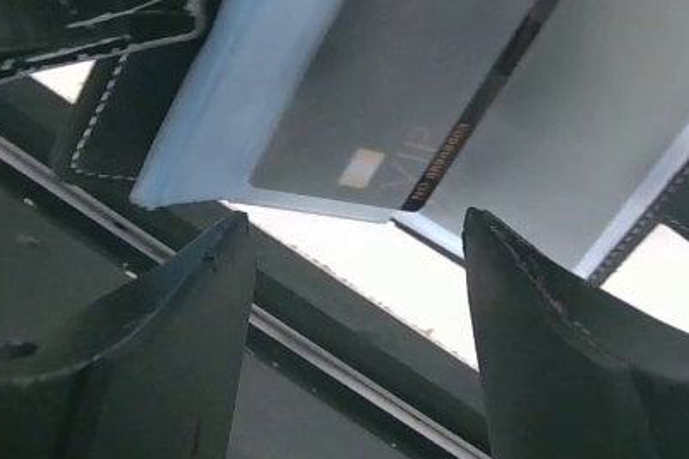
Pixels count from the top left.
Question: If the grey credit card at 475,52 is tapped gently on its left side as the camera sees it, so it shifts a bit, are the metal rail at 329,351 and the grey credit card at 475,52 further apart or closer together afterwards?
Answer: further apart

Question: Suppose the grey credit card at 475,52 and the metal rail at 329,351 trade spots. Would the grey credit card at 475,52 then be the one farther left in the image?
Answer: yes

